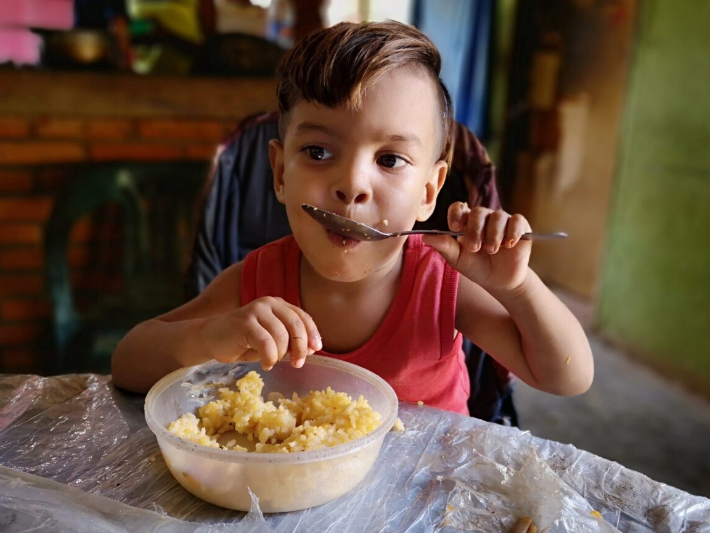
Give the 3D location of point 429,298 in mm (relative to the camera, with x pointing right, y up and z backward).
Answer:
(132, -57, -1150)

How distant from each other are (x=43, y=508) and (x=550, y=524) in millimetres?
546

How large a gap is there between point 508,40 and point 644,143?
1.34 metres

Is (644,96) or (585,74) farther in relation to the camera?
(585,74)

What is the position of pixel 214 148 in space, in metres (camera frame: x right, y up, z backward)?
(-0.64, 0.54, -2.91)

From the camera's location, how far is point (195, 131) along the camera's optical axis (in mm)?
2905

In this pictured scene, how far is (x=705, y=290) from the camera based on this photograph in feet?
9.53

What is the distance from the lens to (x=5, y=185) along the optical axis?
8.72 feet

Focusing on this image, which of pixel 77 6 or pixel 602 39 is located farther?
pixel 602 39

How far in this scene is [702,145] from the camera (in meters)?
2.89

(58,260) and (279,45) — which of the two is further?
(279,45)

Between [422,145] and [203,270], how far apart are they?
0.72 meters

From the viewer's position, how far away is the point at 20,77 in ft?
8.47

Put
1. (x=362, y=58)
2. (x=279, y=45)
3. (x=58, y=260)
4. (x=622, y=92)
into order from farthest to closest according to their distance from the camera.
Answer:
(x=622, y=92)
(x=279, y=45)
(x=58, y=260)
(x=362, y=58)

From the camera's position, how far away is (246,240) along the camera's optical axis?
1572mm

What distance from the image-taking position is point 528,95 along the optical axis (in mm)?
4271

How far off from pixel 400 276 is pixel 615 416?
2.09 metres

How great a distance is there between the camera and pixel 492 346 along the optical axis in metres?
1.13

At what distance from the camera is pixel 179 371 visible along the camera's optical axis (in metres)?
0.93

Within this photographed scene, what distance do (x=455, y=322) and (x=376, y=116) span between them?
0.42 metres

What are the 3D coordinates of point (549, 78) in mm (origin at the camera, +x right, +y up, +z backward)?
(1248, 1209, -4144)

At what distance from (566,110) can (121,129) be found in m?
2.69

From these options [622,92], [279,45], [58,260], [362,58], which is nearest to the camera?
[362,58]
